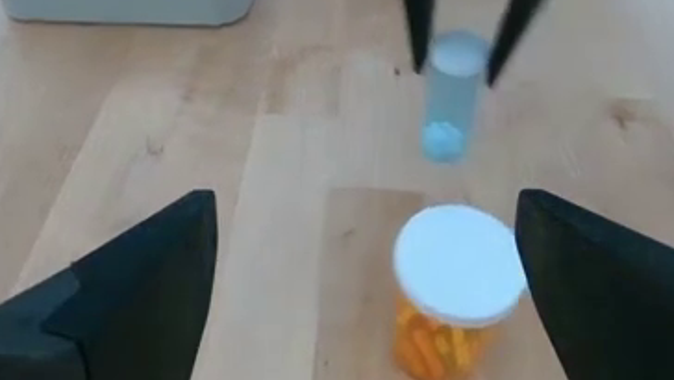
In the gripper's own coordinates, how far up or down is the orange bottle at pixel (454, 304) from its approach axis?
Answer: Down by 6.7 centimeters.
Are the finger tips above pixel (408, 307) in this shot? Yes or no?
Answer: Yes.
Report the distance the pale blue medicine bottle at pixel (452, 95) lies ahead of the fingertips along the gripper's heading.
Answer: 15.1 centimeters.
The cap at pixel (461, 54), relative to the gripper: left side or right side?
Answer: Right.
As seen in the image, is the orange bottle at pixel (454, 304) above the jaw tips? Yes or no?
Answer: No.
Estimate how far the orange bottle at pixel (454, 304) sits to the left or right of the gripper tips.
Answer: Right by 3.4 centimeters.
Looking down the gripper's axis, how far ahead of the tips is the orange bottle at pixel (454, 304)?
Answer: 6.4 centimeters.
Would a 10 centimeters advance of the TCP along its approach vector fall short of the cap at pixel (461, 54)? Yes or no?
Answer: Yes.
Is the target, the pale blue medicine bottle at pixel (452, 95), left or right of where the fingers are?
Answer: Right.
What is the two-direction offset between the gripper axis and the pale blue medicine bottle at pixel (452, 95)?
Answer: Right by 4.8 centimeters, down by 2.5 centimeters.
